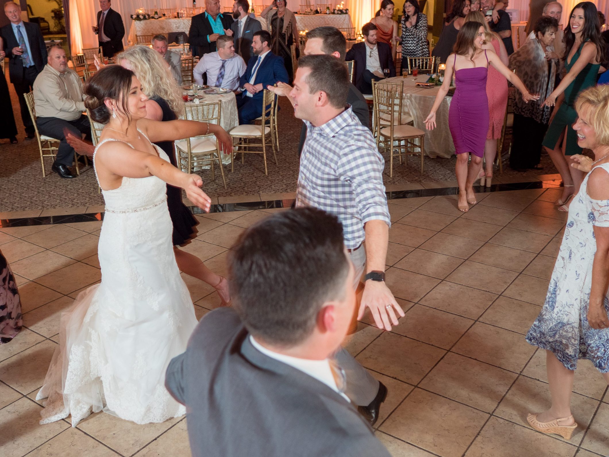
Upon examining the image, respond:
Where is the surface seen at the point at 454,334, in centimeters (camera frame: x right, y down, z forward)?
(84, 59, 324)

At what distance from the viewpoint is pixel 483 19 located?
4.92 metres

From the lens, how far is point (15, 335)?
11.0 ft

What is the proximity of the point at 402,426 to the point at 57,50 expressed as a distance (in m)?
5.36

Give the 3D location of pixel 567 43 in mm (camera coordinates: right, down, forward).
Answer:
(2247, -1582, 4953)

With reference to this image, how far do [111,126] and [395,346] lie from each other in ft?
6.02

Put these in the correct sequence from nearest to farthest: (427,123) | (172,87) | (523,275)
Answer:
(172,87)
(523,275)
(427,123)

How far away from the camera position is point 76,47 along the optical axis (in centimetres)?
1476

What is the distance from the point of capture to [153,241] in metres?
2.59

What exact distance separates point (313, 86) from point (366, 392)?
1235 mm

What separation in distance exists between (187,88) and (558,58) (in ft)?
13.1

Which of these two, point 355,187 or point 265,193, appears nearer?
point 355,187

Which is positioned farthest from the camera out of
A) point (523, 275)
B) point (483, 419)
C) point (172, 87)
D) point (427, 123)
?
point (427, 123)

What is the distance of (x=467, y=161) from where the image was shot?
213 inches

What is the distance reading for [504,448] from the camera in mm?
2431

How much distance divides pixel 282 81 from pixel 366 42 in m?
1.66

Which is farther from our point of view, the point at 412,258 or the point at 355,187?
the point at 412,258

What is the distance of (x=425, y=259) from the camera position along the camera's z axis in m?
4.17

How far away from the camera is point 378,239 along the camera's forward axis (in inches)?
76.5

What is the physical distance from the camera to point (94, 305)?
8.83 feet

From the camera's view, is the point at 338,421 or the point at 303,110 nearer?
the point at 338,421

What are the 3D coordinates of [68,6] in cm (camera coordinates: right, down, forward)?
(-594, -560, 1458)

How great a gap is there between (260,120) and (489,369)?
17.0 feet
